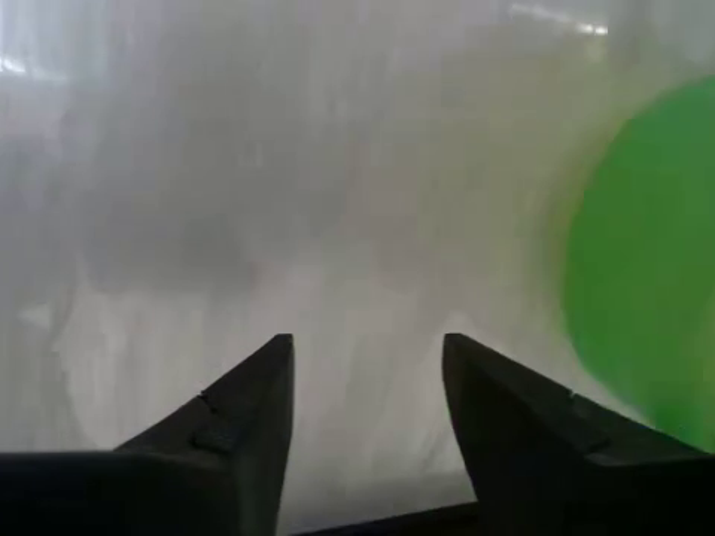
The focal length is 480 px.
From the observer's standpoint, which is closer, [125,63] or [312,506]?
[125,63]

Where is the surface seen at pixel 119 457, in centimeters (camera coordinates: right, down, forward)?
(-1.8, 1.4, 3.4)

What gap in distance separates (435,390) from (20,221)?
151 millimetres

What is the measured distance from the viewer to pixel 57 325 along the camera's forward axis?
0.121 meters

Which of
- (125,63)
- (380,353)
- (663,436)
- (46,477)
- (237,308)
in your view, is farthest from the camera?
(380,353)

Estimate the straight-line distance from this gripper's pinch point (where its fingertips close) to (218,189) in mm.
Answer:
59

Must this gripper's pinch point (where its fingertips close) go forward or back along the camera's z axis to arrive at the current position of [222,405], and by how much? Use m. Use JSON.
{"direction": "back", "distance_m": 0.040}

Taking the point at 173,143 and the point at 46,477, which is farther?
the point at 173,143

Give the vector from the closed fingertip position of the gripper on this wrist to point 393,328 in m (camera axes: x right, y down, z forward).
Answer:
(0.010, 0.001, 0.061)

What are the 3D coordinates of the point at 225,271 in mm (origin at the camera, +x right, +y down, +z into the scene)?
(-38, 1, 135)

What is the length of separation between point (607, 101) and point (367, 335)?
11.5 centimetres

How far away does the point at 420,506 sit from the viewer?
218mm

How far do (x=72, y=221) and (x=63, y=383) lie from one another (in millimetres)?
48

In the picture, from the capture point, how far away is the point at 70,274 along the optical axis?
0.385 feet

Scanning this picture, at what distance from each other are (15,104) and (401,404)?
0.154 meters

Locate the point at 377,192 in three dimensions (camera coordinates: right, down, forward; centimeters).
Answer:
(0.6, -2.3, 14.6)

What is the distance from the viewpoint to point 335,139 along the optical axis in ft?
0.438

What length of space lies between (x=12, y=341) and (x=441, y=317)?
133mm

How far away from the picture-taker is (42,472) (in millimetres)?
33

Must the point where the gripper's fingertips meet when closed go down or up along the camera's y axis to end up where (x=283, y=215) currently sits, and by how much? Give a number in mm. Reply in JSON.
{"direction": "up", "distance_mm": 35}

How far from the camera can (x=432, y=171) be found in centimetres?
15.2

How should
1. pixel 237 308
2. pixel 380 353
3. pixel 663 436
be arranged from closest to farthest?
pixel 663 436, pixel 237 308, pixel 380 353

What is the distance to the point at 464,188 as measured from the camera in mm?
159

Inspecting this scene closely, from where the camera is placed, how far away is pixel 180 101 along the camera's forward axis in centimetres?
11.3

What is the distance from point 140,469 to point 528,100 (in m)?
0.156

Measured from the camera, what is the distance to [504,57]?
0.480 ft

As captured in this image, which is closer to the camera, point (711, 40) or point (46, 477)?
point (46, 477)
